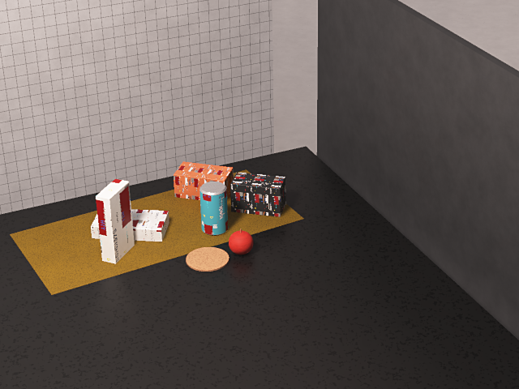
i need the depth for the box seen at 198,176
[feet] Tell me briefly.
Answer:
Somewhere near 9.4 feet.
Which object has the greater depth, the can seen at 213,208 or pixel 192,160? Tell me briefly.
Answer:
Looks like pixel 192,160.
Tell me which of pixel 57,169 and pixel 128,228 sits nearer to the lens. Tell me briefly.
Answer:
Pixel 128,228, it seems.
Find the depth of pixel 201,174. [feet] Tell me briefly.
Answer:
Pixel 201,174 sits about 9.5 feet away.
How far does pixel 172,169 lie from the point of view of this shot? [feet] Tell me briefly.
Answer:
Approximately 10.9 feet.
